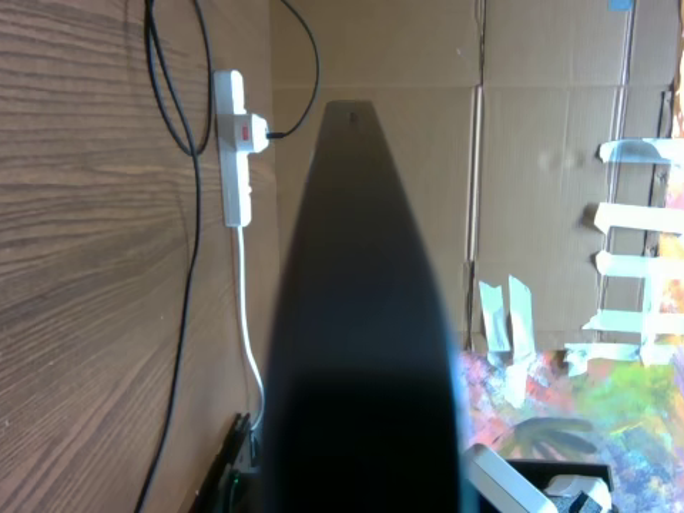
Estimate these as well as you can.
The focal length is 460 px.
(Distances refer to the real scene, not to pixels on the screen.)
- the spot at pixel (56, 168) ↔ the spot at pixel (555, 86) distance: 38.2 inches.
- farther from viewpoint the spot at pixel (294, 185) vs the spot at pixel (12, 422): The spot at pixel (294, 185).
- Euclidean distance the spot at pixel (12, 422) to the spot at pixel (498, 442): 44.4 inches.
- depth reading for the spot at pixel (555, 86): 37.9 inches.
- the spot at pixel (156, 341) observed depth: 16.9 inches.
- the spot at pixel (56, 168) depth estimate: 11.5 inches.
- the spot at pixel (136, 22) z-depth: 15.5 inches.
